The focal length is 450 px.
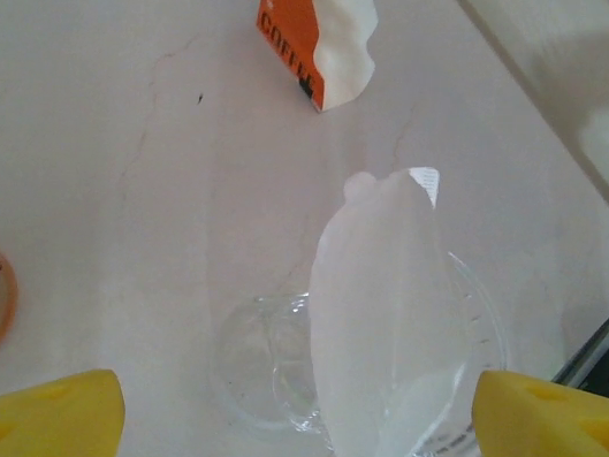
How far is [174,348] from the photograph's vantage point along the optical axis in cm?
34.4

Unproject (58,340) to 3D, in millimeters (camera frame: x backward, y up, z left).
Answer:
(-317, -80, 176)

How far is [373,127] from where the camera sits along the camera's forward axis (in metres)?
0.506

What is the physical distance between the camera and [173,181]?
0.394 metres

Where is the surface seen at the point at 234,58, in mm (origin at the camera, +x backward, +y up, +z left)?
(-469, 178, 74)

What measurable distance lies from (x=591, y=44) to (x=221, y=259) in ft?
1.840

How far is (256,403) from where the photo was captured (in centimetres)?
35.2

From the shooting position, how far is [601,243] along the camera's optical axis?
578 millimetres

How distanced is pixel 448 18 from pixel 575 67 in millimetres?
183

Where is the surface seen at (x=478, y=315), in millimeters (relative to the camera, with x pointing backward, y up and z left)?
(-463, -89, -176)

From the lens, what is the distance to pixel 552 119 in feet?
2.104

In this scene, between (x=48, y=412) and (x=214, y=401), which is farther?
(x=214, y=401)

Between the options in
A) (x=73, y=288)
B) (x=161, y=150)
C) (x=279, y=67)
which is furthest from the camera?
(x=279, y=67)

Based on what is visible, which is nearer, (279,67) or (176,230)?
(176,230)

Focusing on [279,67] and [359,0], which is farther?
[279,67]

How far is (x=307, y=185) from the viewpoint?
0.445 meters

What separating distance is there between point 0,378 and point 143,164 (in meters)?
0.193

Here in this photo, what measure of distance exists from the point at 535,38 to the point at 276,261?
51.9cm

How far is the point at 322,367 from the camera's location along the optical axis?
0.531ft

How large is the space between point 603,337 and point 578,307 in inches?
1.68

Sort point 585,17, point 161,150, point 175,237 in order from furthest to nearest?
point 585,17 > point 161,150 > point 175,237

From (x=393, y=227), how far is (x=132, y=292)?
0.238 m

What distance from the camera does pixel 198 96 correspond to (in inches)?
17.16
